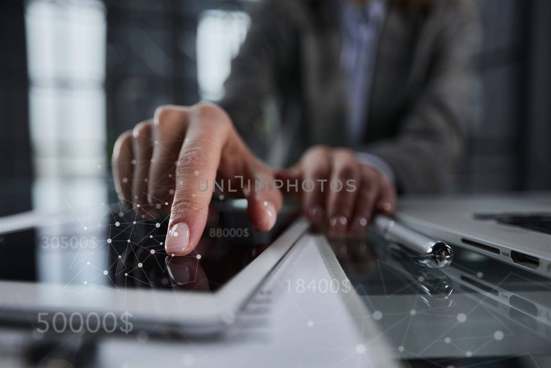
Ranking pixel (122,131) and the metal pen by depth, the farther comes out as pixel (122,131).
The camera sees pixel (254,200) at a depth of 209 millimeters.
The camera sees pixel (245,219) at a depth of 207 millimeters.
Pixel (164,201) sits 187 millimeters from the camera.
